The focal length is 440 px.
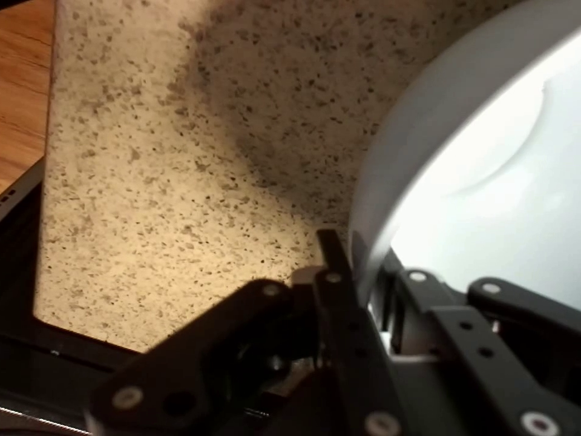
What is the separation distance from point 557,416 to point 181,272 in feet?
0.859

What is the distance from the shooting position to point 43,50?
3.587 feet

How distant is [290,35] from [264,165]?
0.071m

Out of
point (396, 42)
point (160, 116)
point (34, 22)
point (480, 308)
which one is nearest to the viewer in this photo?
point (480, 308)

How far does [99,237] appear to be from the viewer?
11.47 inches

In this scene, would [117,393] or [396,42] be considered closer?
[117,393]

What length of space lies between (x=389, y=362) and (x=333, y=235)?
79mm

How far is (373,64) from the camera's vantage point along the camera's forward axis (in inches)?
8.56

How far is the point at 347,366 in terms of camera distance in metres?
0.085

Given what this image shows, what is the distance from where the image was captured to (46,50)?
3.583ft

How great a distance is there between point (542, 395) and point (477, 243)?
0.155 metres

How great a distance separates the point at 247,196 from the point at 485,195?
0.424 feet

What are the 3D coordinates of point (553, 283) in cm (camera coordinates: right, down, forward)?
(13.0, 3.2, 22.5)

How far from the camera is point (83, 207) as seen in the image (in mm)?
278

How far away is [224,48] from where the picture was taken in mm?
217

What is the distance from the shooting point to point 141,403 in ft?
0.266

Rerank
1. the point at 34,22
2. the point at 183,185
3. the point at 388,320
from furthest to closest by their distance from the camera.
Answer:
the point at 34,22 → the point at 183,185 → the point at 388,320

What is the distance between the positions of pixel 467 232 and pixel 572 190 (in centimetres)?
5.1

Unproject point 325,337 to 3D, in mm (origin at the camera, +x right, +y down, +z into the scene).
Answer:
(7, 26, 96)

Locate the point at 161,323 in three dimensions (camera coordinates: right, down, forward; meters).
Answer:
(-0.099, 0.081, 0.337)

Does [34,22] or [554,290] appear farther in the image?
[34,22]

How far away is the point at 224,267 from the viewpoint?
11.79 inches
